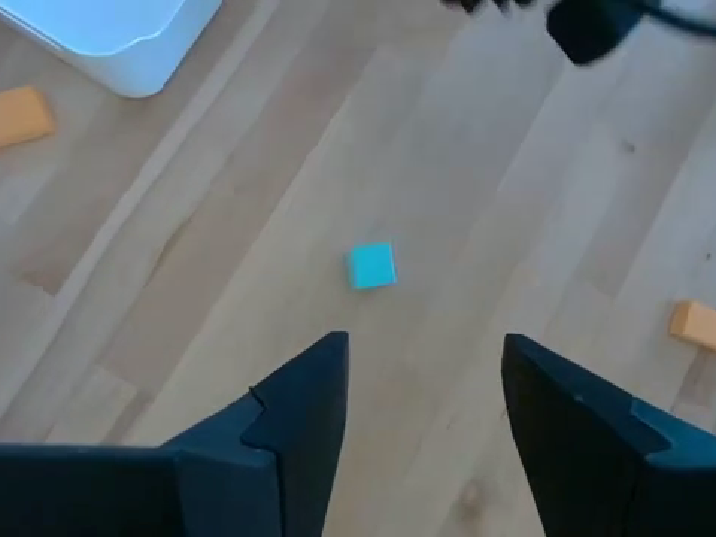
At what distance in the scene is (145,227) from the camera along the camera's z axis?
0.355 m

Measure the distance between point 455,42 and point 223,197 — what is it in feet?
0.758

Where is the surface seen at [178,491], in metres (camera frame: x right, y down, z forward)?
(-0.014, 0.017, 0.037)

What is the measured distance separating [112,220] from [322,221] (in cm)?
15.0

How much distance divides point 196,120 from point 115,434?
233 mm

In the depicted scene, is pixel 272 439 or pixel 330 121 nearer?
pixel 272 439

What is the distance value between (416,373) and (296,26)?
11.39 inches

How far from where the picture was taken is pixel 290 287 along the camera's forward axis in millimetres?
368

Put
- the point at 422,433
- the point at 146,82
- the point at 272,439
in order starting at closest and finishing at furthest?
the point at 272,439 → the point at 146,82 → the point at 422,433

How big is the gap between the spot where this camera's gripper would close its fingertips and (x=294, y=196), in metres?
0.282

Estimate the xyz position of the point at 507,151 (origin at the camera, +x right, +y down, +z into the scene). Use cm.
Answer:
(12.7, -9.9, 40.3)

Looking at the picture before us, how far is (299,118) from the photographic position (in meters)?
0.378

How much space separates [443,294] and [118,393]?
24.9cm

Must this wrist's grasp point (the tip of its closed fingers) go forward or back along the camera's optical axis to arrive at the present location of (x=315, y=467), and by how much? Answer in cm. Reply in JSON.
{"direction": "back", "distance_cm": 3.1}

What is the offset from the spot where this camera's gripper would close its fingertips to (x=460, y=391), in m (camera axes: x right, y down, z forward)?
(0.066, 0.078, 0.273)

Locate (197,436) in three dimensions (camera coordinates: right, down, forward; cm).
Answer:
(-2.1, 2.2, 6.3)

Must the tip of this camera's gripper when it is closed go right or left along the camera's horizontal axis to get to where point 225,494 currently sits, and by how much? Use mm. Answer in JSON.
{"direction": "left", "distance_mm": 28}

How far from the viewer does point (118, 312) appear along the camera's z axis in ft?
1.142

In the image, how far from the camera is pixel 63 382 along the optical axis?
340 millimetres

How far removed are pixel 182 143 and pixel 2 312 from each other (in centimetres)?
16.8

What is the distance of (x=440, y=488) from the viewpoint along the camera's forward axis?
0.374 m

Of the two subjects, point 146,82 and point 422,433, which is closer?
point 146,82

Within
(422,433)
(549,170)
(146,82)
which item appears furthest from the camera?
(549,170)

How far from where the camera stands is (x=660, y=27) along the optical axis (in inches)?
17.16

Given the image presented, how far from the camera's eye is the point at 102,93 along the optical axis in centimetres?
35.8

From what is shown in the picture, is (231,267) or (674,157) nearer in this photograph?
(231,267)

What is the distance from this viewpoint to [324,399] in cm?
8.0
